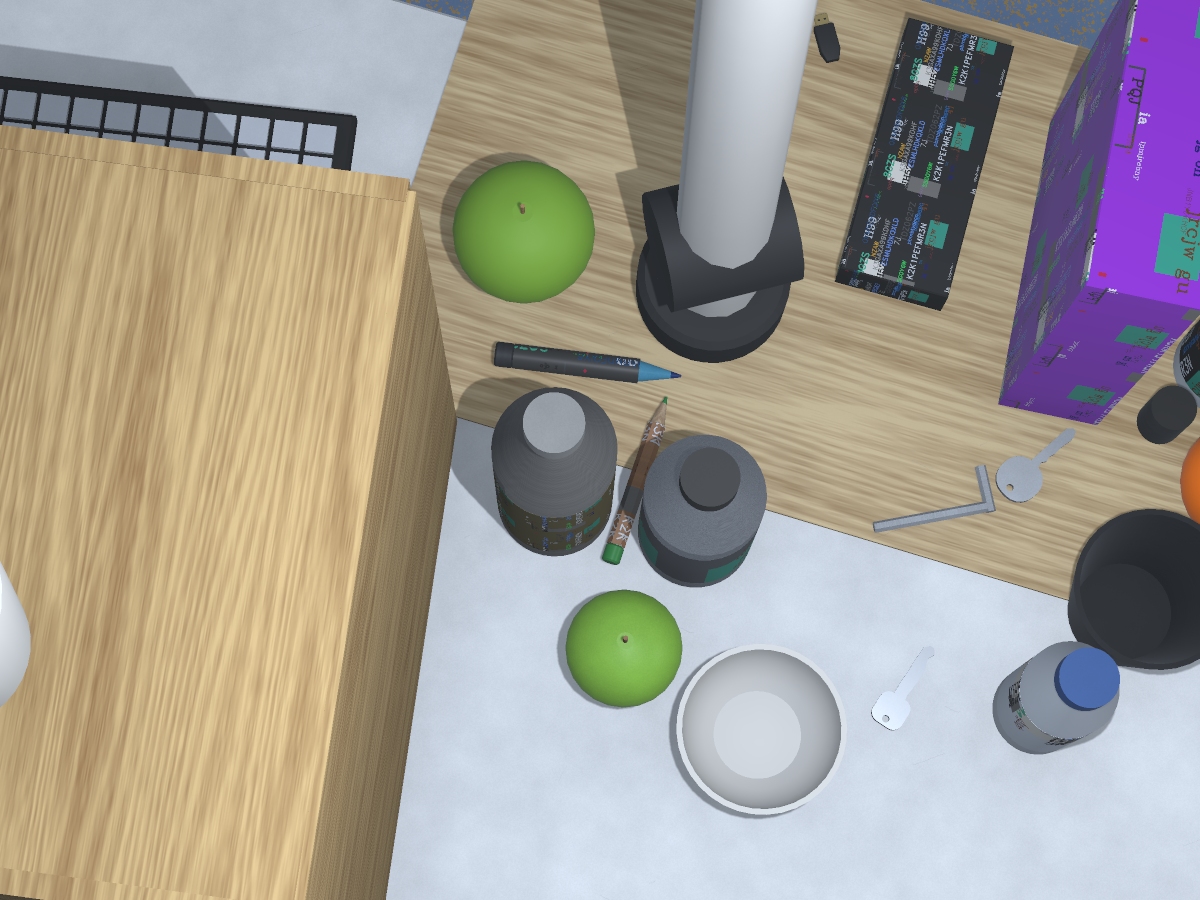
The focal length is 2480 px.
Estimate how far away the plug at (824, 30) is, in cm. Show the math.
Real size ~ 3.0 cm
Opposite edges: (820, 14), (833, 61)
Size in the image = sqrt((833 - 820)**2 + (61 - 14)**2) = 49 px
Depth = focal length * real size / size in the image = 2480 * 3.0 / 49 = 151.8 cm
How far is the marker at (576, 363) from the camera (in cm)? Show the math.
Real size ~ 10.3 cm
Opposite edges: (495, 353), (680, 376)
Size in the image = sqrt((680 - 495)**2 + (376 - 353)**2) = 186 px
Depth = focal length * real size / size in the image = 2480 * 10.3 / 186 = 137.3 cm
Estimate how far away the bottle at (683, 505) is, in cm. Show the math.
Real size ~ 6.1 cm
Opposite edges: (643, 492), (757, 530)
Size in the image = sqrt((757 - 643)**2 + (530 - 492)**2) = 120 px
Depth = focal length * real size / size in the image = 2480 * 6.1 / 120 = 126.1 cm
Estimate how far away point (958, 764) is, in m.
1.344
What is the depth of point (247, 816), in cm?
93.2
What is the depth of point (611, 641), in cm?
129.8
